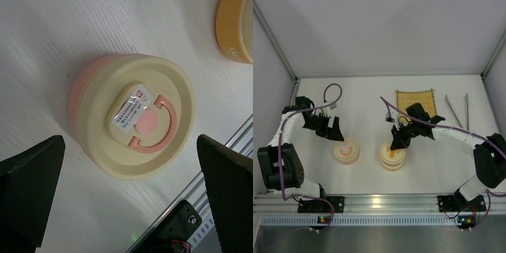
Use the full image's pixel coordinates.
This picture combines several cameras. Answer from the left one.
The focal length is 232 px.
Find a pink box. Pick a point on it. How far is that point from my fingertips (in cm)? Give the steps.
Where the fingertips would meet: at (128, 141), depth ≈ 14.9 cm
Pink box: at (133, 123), depth ≈ 19.9 cm
Forward = object depth − fingertip depth = 19.9 − 14.9 = 5.0 cm
Right of the fingertips ≈ 0.5 cm
Down from the fingertips ≈ -0.9 cm
Straight-line distance = √(forward² + right² + down²) = √(5.0² + 0.5² + (-0.9)²) = 5.1 cm
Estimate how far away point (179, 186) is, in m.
0.355
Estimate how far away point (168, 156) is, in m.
0.233
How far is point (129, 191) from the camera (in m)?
0.306
